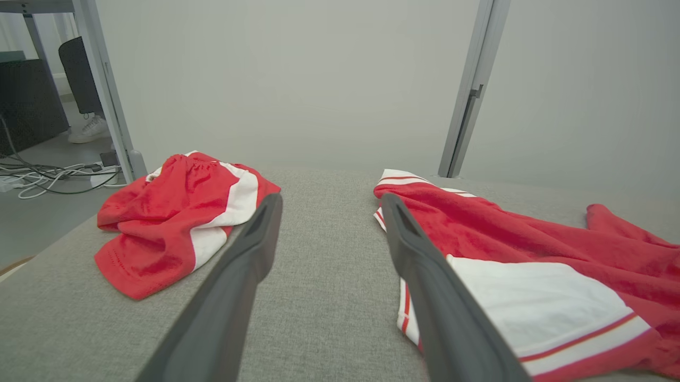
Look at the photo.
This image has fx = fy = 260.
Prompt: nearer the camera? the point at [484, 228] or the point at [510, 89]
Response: The point at [484, 228]

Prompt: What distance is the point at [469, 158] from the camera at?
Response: 29.3 inches

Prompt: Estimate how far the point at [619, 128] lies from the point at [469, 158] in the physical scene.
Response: 15.5 inches

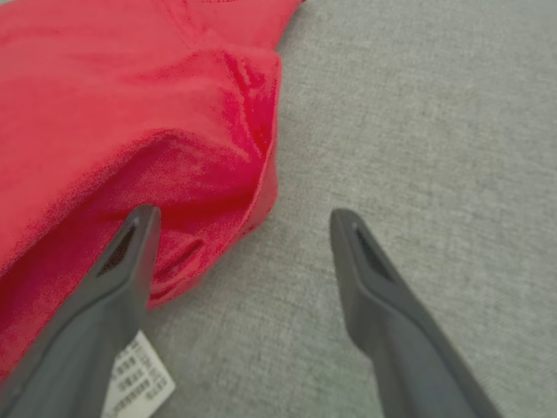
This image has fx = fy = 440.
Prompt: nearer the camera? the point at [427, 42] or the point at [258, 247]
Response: The point at [258, 247]

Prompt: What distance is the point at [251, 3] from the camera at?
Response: 7.9 inches

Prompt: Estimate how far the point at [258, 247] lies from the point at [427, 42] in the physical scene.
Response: 5.4 inches

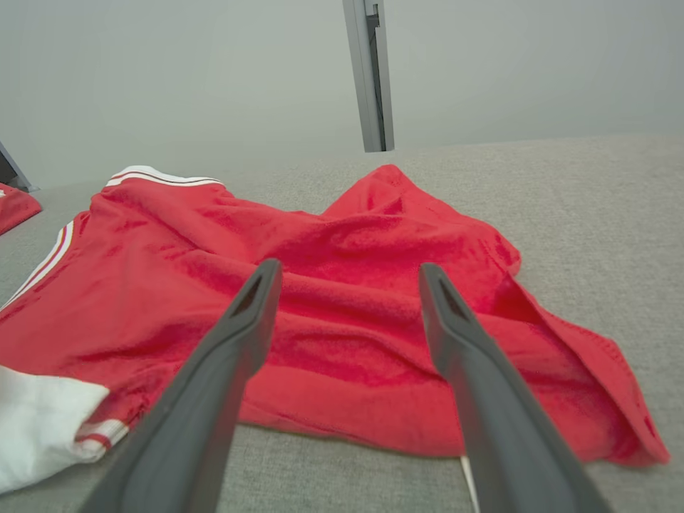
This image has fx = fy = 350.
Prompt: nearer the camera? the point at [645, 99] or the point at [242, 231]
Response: The point at [242, 231]

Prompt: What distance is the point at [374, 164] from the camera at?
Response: 15.3 inches

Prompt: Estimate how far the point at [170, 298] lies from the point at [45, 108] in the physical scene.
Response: 36.0 inches

